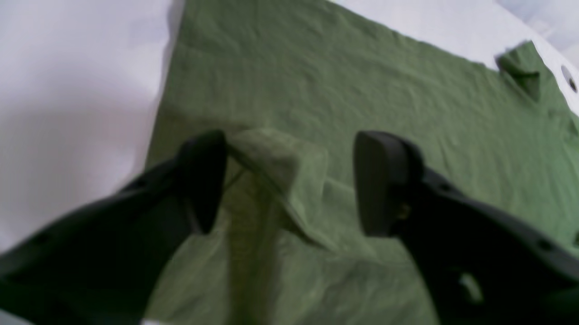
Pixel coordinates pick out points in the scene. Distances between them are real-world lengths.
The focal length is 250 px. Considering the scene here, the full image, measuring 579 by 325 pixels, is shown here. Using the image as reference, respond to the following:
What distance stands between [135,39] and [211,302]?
0.192 m

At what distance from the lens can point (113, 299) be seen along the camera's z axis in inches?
2.43

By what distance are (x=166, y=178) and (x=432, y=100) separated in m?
0.289

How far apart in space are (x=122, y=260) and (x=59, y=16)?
8.22 inches

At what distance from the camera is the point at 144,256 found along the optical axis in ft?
0.229

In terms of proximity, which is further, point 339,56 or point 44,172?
point 339,56

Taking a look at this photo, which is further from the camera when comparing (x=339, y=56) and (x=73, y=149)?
(x=339, y=56)

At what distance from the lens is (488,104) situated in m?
0.313

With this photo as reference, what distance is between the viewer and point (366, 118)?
0.233 m

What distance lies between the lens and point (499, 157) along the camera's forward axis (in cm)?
29.0

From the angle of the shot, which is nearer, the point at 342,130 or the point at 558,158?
the point at 342,130

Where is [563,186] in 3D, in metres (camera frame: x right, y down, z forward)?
(0.366, 0.029, 0.326)

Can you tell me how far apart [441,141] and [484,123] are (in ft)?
0.285

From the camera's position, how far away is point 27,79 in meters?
0.152

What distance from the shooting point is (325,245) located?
0.596 feet

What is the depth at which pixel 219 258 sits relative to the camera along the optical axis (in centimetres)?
15.4

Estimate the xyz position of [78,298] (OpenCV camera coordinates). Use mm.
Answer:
(-47, 29, 53)

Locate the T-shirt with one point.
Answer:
(275, 158)
